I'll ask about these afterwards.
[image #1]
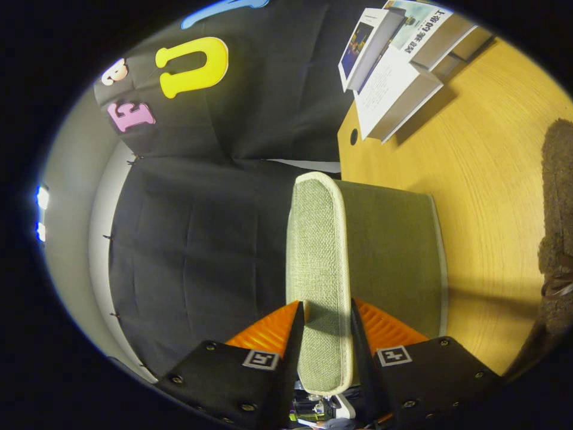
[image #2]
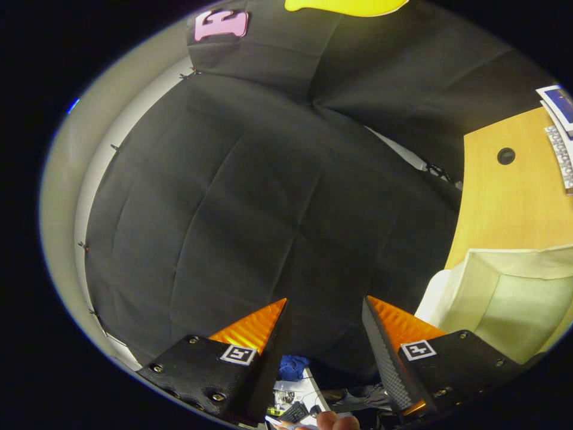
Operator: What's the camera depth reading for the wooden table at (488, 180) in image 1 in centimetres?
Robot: 11.1 centimeters.
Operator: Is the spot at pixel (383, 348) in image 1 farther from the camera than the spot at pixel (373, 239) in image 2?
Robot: No.
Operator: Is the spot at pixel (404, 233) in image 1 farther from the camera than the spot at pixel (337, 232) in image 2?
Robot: No.
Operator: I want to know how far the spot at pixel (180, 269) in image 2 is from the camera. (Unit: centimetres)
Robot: 65.1 centimeters.
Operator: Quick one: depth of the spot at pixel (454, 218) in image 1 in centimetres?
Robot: 16.4 centimeters.
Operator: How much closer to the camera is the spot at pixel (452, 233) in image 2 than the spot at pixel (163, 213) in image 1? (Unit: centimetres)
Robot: 22.9 centimeters.
